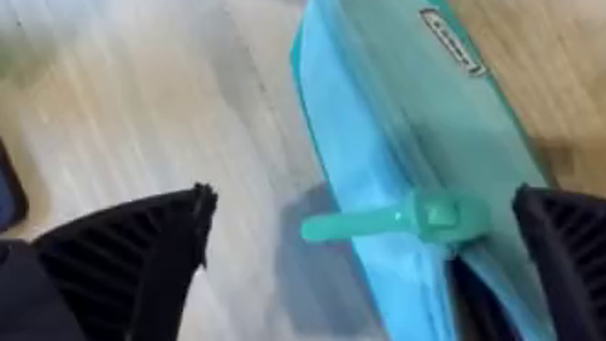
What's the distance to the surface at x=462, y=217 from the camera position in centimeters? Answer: 21.3cm
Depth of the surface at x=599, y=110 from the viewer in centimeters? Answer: 29.1cm
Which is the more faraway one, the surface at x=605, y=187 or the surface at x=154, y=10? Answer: the surface at x=154, y=10
